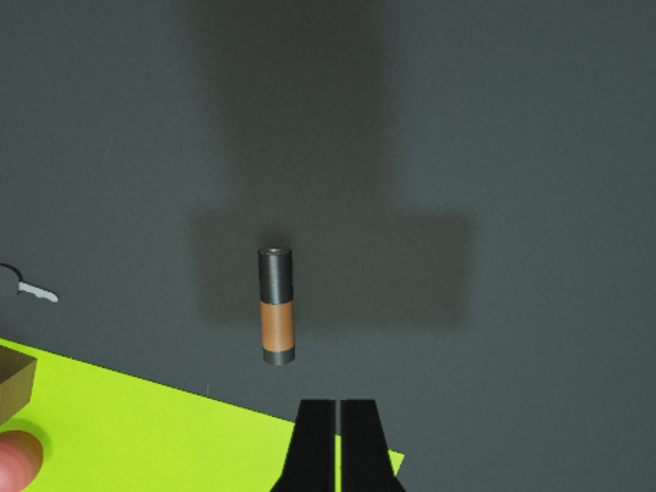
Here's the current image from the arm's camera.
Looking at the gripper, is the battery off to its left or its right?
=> left
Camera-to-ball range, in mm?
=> 257mm
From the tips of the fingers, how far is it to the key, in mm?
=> 237mm
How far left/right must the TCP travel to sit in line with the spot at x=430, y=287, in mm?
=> 52mm to the right
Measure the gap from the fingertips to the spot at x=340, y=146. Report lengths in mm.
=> 149mm
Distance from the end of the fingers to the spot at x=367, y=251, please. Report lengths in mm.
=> 133mm
